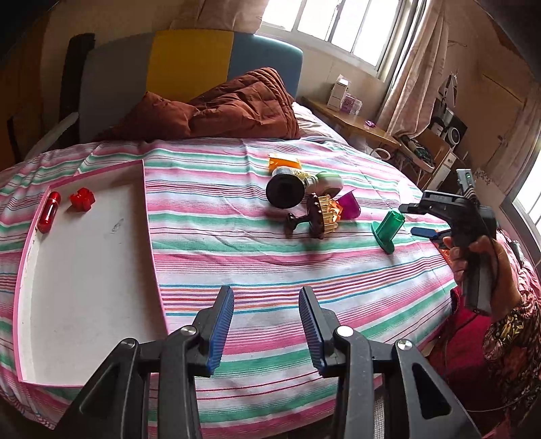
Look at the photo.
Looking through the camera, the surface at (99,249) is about one hundred eighty-six millimetres away.
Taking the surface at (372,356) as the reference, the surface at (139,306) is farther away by one hundred three millimetres.
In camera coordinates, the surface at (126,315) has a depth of one hundred fifty-three millimetres.
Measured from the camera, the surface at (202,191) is three hundred one millimetres away.
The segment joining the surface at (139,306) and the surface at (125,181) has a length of two hundred twelve millimetres.
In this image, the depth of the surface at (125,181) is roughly two hundred sixty-eight millimetres.
